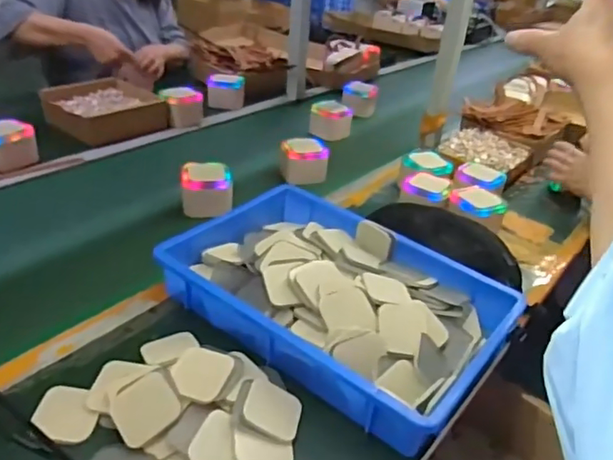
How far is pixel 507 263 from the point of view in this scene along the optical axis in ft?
2.971

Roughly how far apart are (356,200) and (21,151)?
2.198 ft

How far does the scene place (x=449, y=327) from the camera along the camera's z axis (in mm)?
750

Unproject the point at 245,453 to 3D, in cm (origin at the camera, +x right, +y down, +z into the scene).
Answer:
(-6.4, 23.6, 58.5)

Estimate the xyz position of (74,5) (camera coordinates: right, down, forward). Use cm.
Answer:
(-62.8, -60.9, 152.7)

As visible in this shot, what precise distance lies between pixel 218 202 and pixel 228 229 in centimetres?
15.4

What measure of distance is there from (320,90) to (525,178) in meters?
0.724

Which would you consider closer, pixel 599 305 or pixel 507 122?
pixel 599 305

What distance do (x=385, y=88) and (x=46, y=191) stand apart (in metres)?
1.128

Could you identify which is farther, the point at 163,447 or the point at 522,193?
the point at 522,193

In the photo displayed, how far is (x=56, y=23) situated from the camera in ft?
4.557

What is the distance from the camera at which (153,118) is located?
4.335 feet

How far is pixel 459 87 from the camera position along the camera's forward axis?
5.676 ft

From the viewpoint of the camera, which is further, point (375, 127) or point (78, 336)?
point (375, 127)

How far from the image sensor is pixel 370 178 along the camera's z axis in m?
1.210

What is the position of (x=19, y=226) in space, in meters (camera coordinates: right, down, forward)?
(-0.529, -0.006, 1.041)

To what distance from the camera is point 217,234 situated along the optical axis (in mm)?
854

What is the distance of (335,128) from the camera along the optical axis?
141.6cm

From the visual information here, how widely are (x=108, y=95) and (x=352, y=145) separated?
24.95 inches

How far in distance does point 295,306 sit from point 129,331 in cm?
22.5

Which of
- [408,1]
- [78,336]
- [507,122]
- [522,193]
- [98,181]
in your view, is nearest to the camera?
[78,336]

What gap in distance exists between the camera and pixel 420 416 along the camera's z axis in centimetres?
57.7

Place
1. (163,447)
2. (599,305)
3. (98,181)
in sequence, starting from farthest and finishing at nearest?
(98,181) → (163,447) → (599,305)
